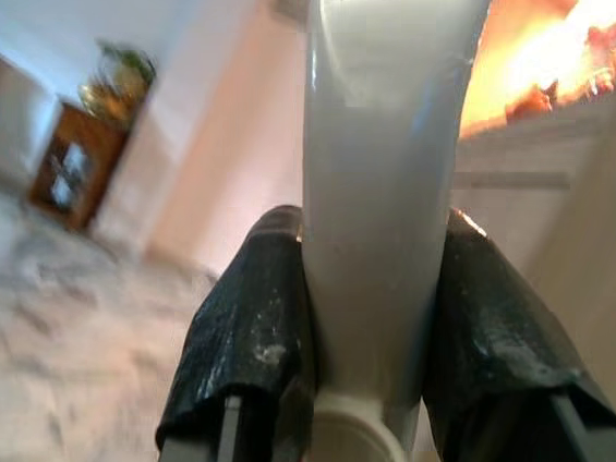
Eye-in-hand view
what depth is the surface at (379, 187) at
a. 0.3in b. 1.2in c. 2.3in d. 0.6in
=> c
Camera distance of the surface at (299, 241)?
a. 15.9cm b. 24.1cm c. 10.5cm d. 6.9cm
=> d
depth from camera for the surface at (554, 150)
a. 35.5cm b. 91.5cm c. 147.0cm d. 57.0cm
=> b
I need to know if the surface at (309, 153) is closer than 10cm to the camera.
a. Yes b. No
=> a
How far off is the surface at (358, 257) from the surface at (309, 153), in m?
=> 0.016m
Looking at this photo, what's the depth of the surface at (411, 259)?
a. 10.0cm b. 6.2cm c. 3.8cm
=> b
